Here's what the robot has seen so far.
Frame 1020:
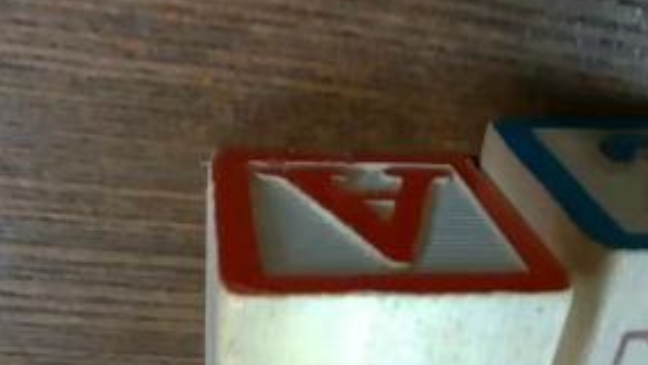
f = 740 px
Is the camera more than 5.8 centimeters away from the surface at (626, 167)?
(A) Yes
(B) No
A
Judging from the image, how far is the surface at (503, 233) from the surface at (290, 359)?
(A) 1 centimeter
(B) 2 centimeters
B
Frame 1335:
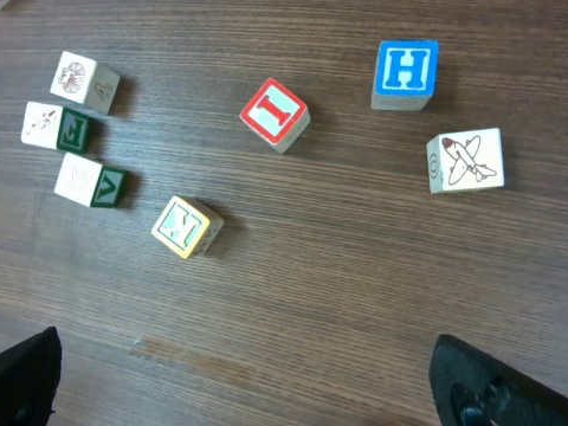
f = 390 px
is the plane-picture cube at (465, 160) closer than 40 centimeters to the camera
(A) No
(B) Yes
B
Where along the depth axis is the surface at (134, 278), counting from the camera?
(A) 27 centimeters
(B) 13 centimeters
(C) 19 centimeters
A
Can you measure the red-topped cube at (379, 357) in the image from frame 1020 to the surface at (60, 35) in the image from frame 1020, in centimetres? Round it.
4 centimeters
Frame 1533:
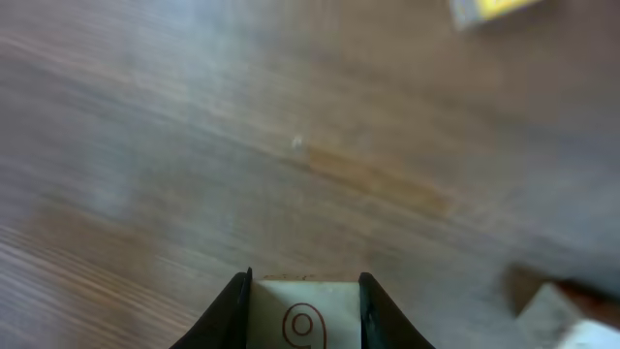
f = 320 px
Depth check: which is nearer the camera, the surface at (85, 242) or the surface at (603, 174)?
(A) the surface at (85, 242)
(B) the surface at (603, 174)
B
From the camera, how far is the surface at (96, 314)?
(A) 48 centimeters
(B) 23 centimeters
B
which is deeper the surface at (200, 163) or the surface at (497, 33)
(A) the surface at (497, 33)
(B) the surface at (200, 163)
B
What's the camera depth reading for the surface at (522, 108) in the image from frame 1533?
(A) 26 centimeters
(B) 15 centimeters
B
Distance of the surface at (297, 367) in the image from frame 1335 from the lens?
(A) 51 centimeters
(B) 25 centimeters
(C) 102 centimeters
B
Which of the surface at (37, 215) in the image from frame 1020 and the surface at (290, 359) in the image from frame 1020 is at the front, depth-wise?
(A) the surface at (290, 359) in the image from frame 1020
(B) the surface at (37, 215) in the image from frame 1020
A
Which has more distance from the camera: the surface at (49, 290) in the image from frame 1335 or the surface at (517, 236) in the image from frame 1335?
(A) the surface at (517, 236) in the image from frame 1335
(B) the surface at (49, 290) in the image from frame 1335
B
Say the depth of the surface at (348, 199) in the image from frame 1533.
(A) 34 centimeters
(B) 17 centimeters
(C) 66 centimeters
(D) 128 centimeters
B
